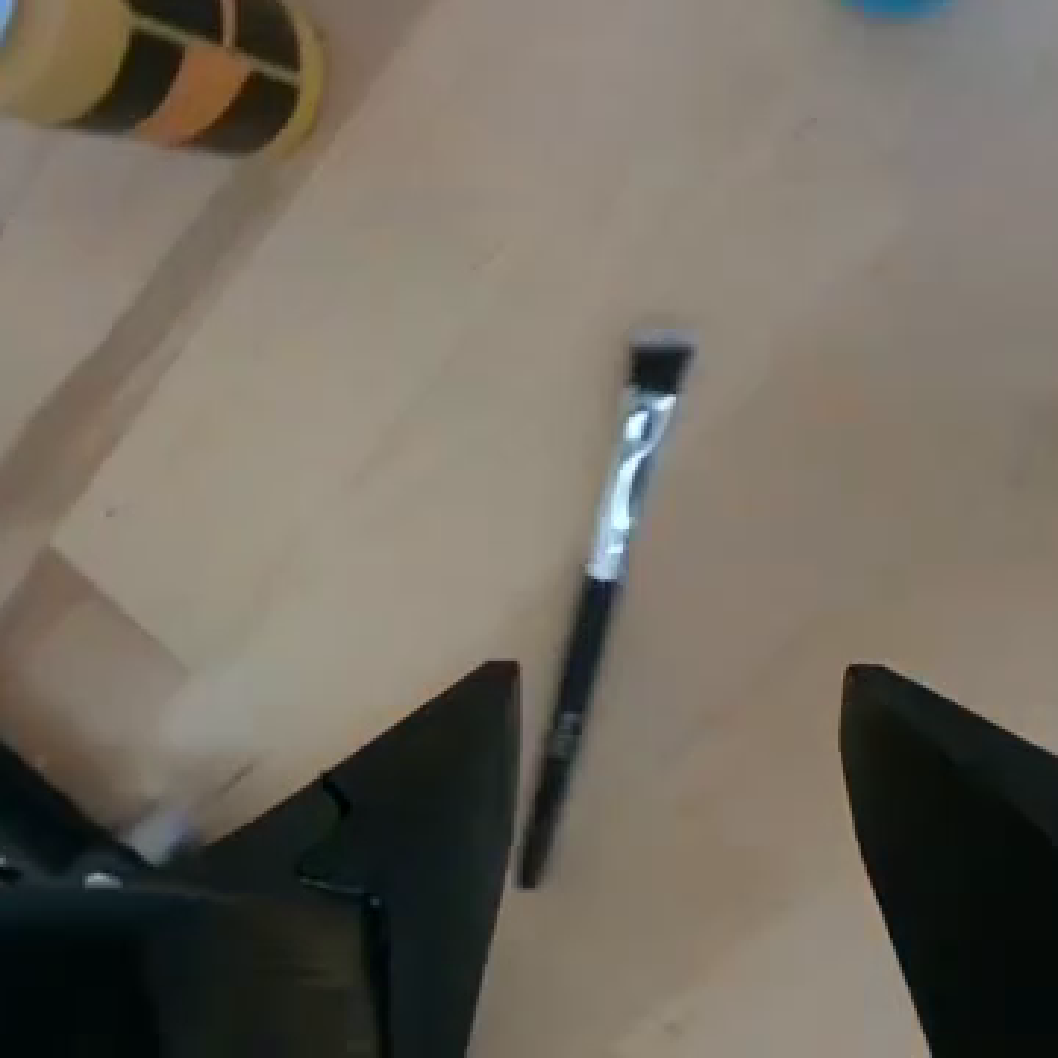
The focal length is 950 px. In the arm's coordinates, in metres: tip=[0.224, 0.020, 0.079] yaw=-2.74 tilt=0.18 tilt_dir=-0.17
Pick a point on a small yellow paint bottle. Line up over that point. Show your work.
Small yellow paint bottle: pixel (192, 74)
Spot straight below the gripper: (709, 520)
Offset right in the image ≈ -0.078 m
Offset up in the image ≈ 0.079 m
Image right, in the arm's axes = (cos(yaw), sin(yaw)) = (cos(-2.74), sin(-2.74)) = (-0.920, -0.391)
Image up, in the arm's axes = (-sin(yaw), cos(yaw)) = (0.391, -0.920)
Move = offset right × image right + offset up × image up = -0.078 × (-0.920, -0.391) + 0.079 × (0.391, -0.920) = (0.103, -0.042) m
New position = tip + move = (0.224, 0.020) + (0.103, -0.042) = (0.327, -0.022) m
Length of the move = √(0.103² + (-0.042)²) = 0.111 m
Lined up already (within 0.02 m)? 0.111 ≥ 0.02, so no
